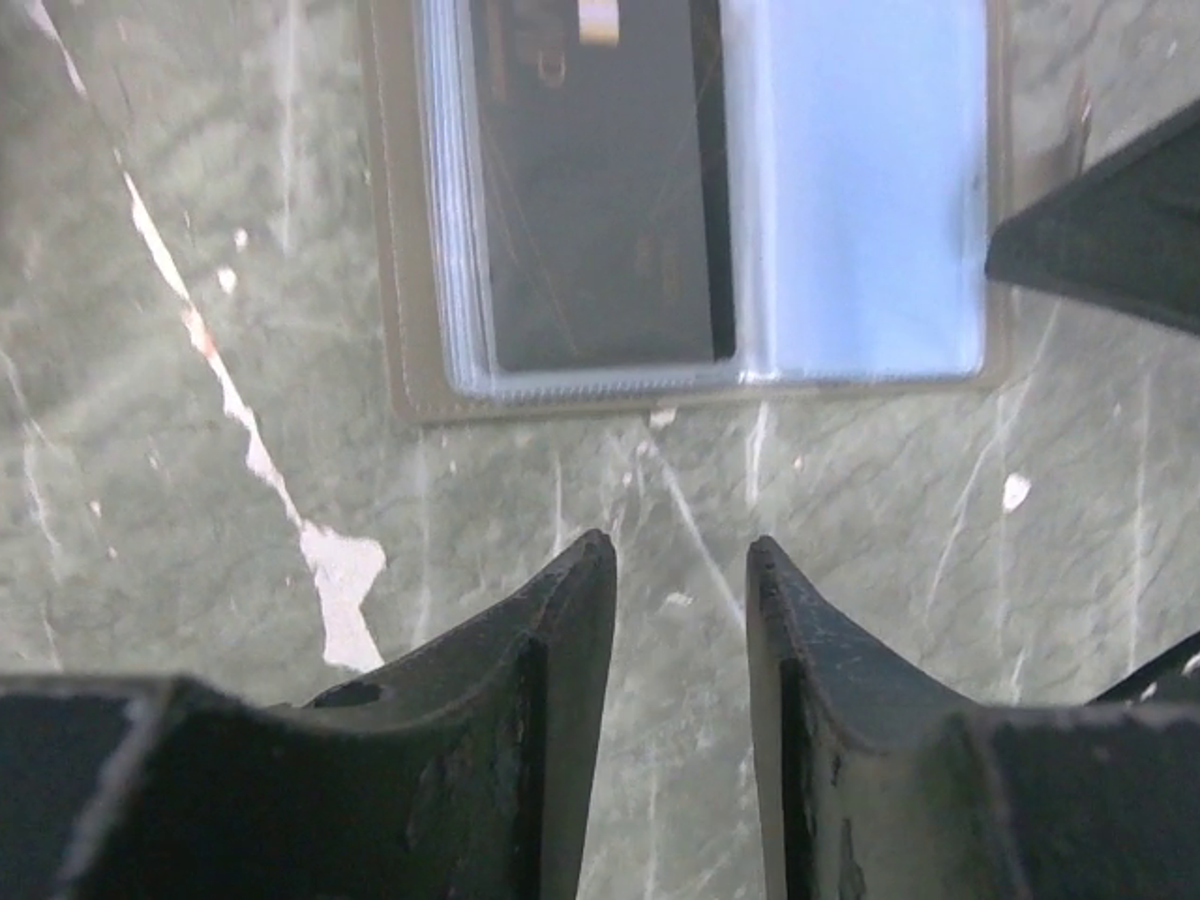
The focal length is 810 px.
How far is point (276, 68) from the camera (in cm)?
16.4
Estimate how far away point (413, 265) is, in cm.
17.5
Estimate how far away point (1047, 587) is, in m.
0.24
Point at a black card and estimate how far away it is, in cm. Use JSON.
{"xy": [600, 92], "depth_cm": 18.6}
